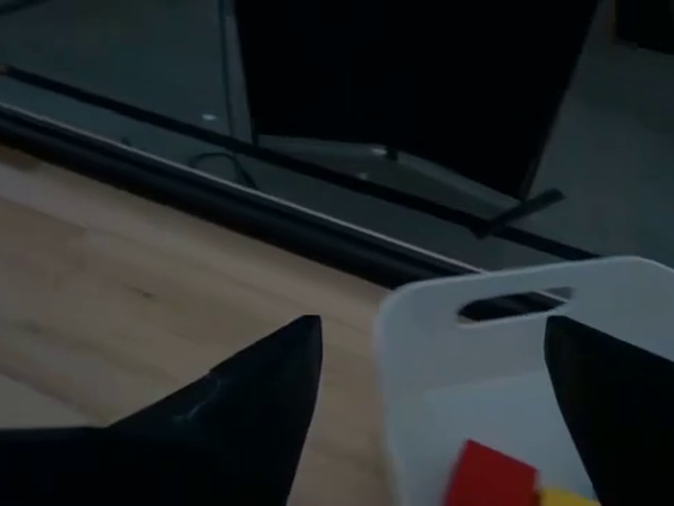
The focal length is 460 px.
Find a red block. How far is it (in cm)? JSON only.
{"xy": [486, 475], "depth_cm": 17.2}
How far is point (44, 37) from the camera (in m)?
2.204
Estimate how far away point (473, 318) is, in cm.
26.7
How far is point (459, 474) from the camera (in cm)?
17.0
